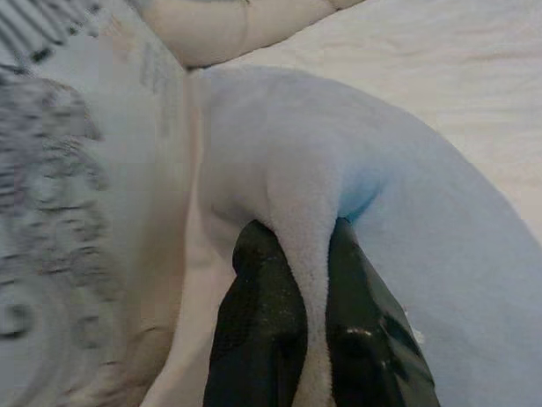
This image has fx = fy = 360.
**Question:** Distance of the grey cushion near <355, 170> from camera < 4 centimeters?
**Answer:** No

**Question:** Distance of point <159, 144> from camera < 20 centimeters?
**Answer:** No

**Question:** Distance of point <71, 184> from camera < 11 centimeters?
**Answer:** No

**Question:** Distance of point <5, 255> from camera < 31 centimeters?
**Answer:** Yes

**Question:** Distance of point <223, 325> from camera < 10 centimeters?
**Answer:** Yes

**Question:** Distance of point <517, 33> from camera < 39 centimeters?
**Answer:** No

